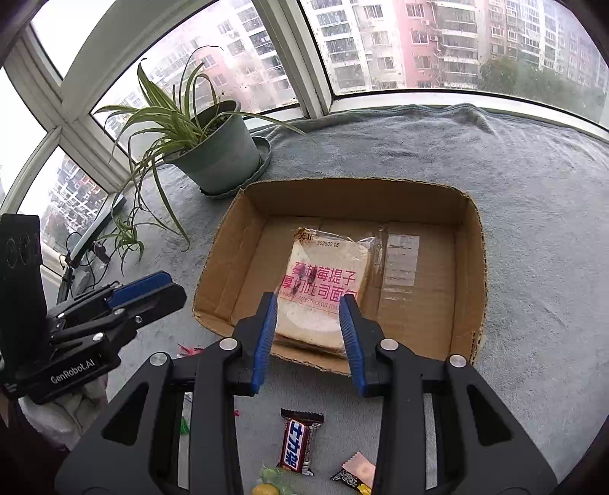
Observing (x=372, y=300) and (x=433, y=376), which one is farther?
(x=372, y=300)

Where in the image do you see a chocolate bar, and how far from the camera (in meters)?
(297, 441), 0.157 meters

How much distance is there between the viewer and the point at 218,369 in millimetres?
63

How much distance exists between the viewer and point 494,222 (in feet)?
0.695

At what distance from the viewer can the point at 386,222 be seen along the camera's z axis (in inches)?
10.00

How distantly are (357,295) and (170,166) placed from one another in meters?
0.608

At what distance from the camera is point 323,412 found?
182 mm

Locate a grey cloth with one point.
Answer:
(533, 182)

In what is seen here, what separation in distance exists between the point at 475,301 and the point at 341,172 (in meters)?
0.244

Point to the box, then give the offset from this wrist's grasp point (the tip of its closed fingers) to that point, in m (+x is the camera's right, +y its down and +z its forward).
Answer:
[470,266], offset (0.145, -0.014, 0.041)

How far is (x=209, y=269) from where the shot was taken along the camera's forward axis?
23.8cm

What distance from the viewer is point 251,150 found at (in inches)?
14.25

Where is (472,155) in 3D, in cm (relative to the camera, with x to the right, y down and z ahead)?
(24.7, -12.7, 26.5)

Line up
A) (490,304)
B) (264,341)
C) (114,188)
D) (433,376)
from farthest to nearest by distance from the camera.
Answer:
(114,188) → (490,304) → (264,341) → (433,376)

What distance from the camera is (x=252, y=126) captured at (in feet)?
1.504

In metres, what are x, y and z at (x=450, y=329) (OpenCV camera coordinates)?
(0.137, 0.084, 0.179)

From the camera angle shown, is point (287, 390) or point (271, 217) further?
point (271, 217)

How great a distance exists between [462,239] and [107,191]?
1.003 metres

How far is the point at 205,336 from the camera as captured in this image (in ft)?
0.869

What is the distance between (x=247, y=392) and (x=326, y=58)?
468mm
